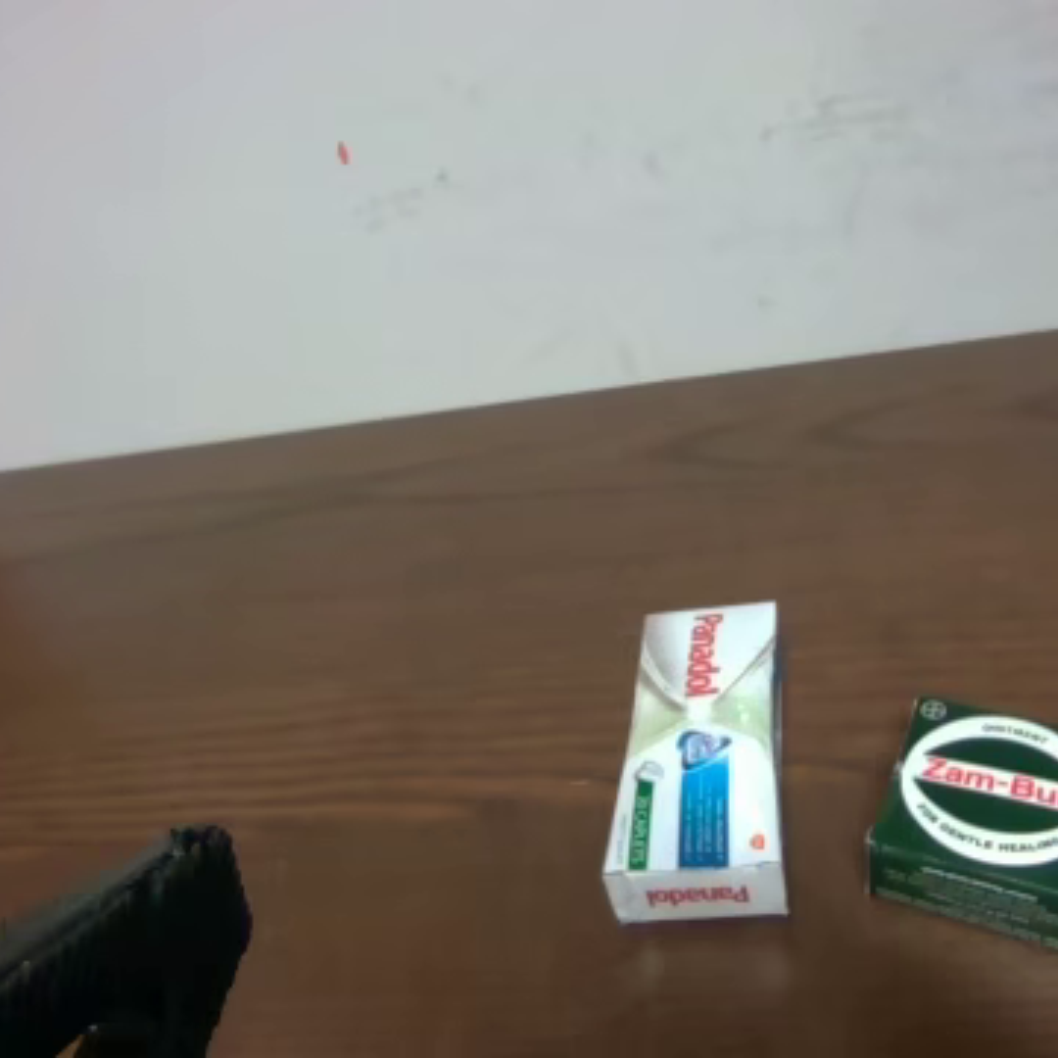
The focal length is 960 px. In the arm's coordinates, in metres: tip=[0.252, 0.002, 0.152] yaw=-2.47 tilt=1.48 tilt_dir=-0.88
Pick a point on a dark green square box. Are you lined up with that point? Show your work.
Dark green square box: at (997, 824)
Spot straight below the gripper: below the image
Error right in the image ≈ 0.073 m
Error up in the image ≈ 0.118 m
Image right, in the arm's axes = (cos(yaw), sin(yaw)) = (cos(-2.47), sin(-2.47)) = (-0.783, -0.622)
Image up, in the arm's axes = (-sin(yaw), cos(yaw)) = (0.622, -0.783)
Move = error right * image right + error up * image up = 0.073 * (-0.783, -0.622) + 0.118 * (0.622, -0.783) = (0.016, -0.138) m
Goal = tip + move = (0.252, 0.002) + (0.016, -0.138) = (0.268, -0.136) m
Distance to move = sqrt(0.016^2 + (-0.138)^2) = 0.139 m
Lined up (within 0.02 m)? 0.139 >= 0.02, so no
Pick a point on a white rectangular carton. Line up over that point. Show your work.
White rectangular carton: at (700, 762)
Spot straight below the gripper: below the image
Error right in the image ≈ -0.008 m
Error up in the image ≈ 0.147 m
Image right, in the arm's axes = (cos(yaw), sin(yaw)) = (cos(-2.47), sin(-2.47)) = (-0.783, -0.622)
Image up, in the arm's axes = (-sin(yaw), cos(yaw)) = (0.622, -0.783)
Move = error right * image right + error up * image up = -0.008 * (-0.783, -0.622) + 0.147 * (0.622, -0.783) = (0.098, -0.110) m
Goal = tip + move = (0.252, 0.002) + (0.098, -0.110) = (0.350, -0.108) m
Distance to move = sqrt(0.098^2 + (-0.110)^2) = 0.147 m
Lined up to begin with (within 0.02 m)? 0.147 >= 0.02, so no
